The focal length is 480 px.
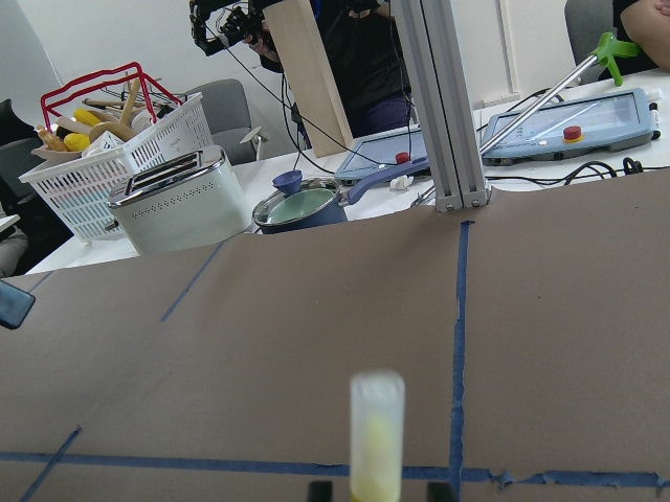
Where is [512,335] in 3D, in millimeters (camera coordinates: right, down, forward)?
(158, 77, 434)

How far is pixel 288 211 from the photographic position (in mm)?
870

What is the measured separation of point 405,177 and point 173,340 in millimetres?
562

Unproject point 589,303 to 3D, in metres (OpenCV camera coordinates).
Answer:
(0.229, 0.049, 0.436)

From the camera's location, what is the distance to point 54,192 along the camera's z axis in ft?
3.98

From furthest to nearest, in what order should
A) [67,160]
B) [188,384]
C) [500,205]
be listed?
[67,160]
[500,205]
[188,384]

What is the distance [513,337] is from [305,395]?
0.648 feet

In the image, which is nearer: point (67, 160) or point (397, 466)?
point (397, 466)

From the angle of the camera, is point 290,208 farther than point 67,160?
No

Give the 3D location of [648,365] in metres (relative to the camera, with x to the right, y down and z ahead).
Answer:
(0.237, 0.088, 0.366)

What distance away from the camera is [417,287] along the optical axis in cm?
53.8

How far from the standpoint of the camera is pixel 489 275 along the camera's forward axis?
515mm

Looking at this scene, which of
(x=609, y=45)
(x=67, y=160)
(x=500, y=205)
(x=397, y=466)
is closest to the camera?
(x=397, y=466)

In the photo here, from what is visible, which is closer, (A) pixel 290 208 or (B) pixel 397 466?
(B) pixel 397 466

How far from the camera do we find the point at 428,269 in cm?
55.9

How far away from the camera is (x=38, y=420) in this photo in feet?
1.82

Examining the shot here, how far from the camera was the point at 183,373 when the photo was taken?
54.3cm

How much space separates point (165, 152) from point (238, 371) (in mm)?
927

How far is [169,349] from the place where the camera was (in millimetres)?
593

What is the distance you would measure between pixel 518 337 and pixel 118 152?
1.01 meters

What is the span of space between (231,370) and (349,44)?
110.4cm

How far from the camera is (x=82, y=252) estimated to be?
126.3cm

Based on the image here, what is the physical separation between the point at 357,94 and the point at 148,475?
120.6 cm
